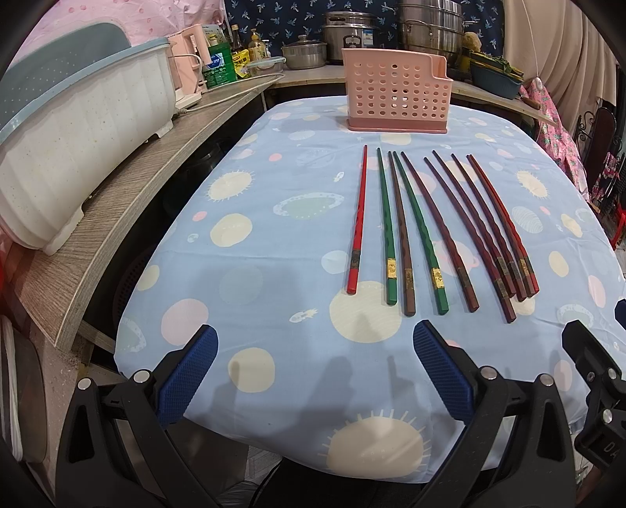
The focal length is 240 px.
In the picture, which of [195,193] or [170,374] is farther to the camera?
[195,193]

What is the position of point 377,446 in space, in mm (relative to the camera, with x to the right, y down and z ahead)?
(39, 120, 109)

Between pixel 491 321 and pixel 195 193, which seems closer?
pixel 491 321

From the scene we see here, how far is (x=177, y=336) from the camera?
0.562ft

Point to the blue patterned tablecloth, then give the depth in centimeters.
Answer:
(274, 242), 22.6 centimeters

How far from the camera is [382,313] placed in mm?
169

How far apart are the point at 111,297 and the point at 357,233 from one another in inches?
22.88

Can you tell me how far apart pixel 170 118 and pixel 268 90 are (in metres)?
0.40

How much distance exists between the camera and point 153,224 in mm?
561

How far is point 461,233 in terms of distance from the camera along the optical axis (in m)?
0.20

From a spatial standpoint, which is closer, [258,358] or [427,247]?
[258,358]

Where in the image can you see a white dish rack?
(79,148)

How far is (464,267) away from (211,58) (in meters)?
0.86

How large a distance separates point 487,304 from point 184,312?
0.26 meters

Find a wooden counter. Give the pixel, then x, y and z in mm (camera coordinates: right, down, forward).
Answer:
[128,218], at (-193, -36, 194)

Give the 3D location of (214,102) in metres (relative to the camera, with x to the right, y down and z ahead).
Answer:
(-0.215, -0.325, 0.412)

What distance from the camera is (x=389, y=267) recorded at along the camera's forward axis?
0.19 metres

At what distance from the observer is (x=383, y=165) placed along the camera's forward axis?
28.7 cm

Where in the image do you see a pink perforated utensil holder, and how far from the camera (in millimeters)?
(395, 92), 304 millimeters

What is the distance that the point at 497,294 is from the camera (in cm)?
16.0

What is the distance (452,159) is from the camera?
0.29 metres
